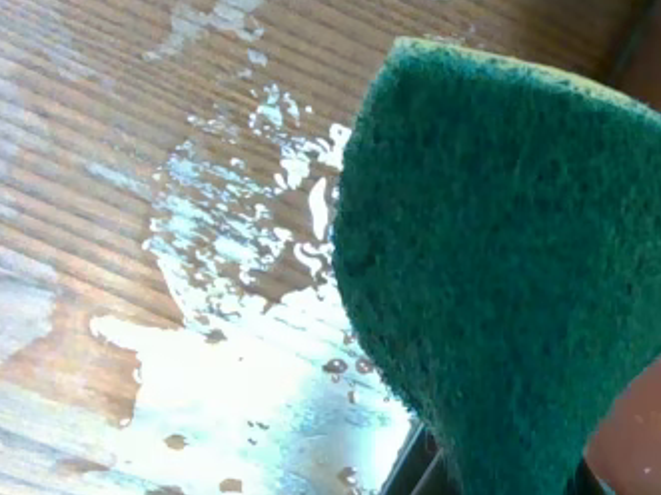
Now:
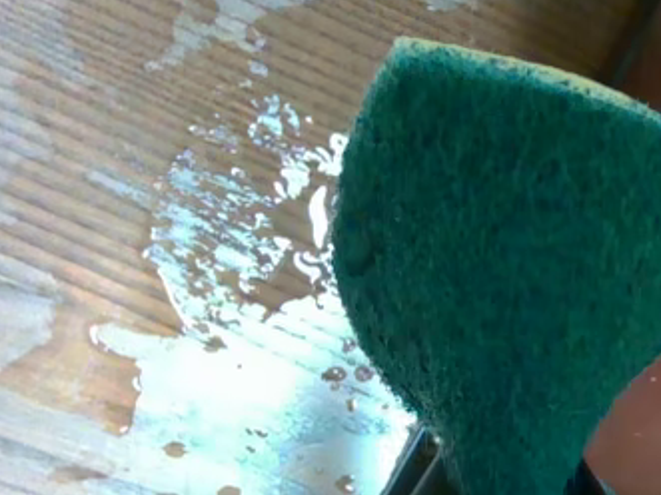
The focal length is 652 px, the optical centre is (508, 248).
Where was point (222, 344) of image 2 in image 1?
[223, 336]
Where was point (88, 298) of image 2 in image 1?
[89, 290]
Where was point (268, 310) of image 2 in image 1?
[269, 301]
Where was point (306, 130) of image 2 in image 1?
[306, 120]
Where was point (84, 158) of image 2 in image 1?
[83, 149]
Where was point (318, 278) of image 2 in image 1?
[319, 270]
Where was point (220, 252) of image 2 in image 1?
[220, 243]
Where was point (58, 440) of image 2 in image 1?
[60, 432]
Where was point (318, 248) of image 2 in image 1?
[319, 240]
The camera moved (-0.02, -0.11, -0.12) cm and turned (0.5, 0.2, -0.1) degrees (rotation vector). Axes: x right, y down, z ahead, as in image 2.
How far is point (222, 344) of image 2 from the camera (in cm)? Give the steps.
In image 1: (223, 336)
Lens distortion: small
Without the rotation = (223, 336) rotated by (-0.5, -0.2, 0.1) degrees = (220, 341)
Disparity in y = 341 - 344 = -3 px, too small to triangulate
Estimated depth: about 21.1 cm
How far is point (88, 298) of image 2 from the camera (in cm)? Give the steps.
In image 1: (89, 290)
Lens distortion: small
Without the rotation = (89, 290) rotated by (-0.5, -0.2, 0.1) degrees = (85, 295)
Disparity in x = 85 - 88 = -3 px, too small to triangulate
Estimated depth: about 20.3 cm
